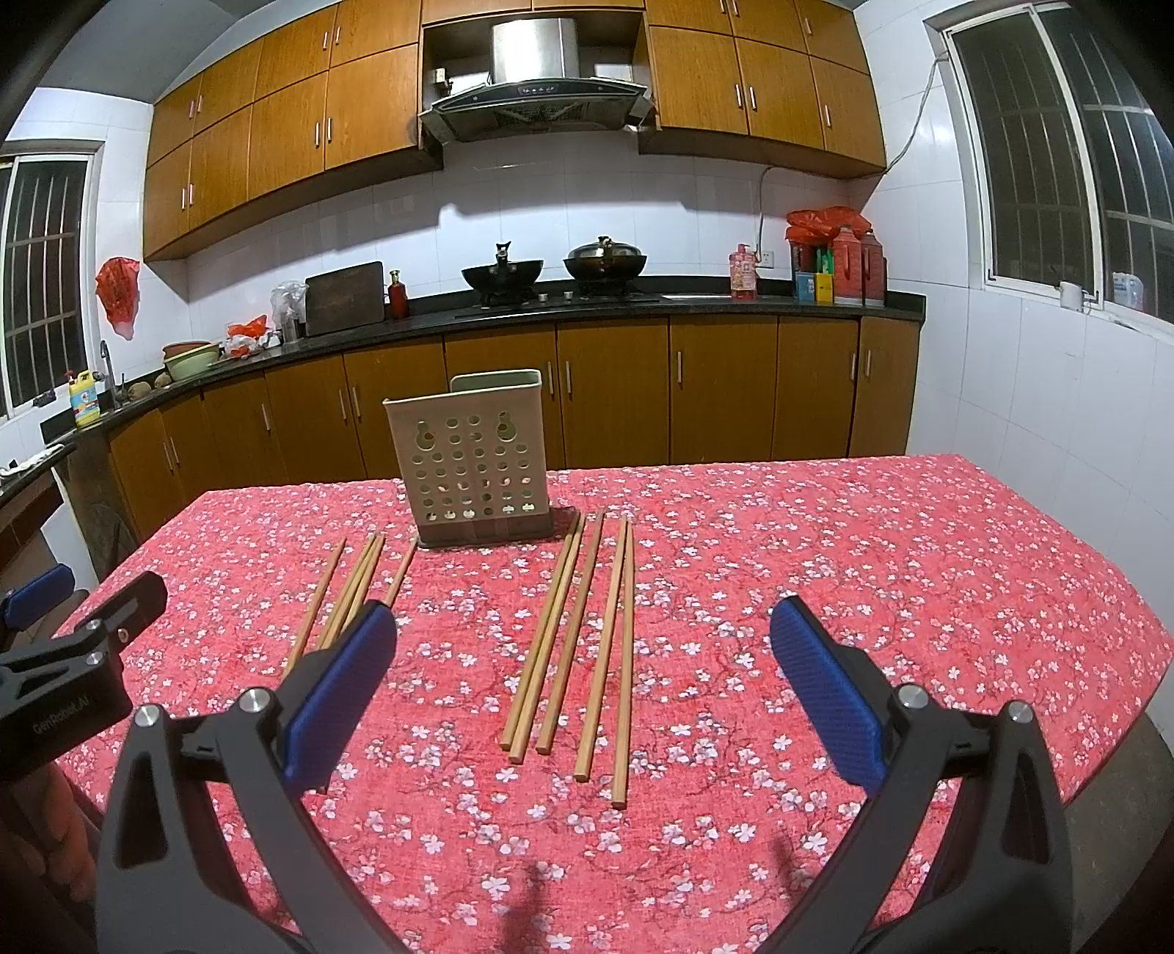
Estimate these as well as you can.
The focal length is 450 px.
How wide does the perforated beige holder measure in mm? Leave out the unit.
127
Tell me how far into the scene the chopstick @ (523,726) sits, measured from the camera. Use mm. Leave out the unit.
219
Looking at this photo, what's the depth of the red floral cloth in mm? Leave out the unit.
323
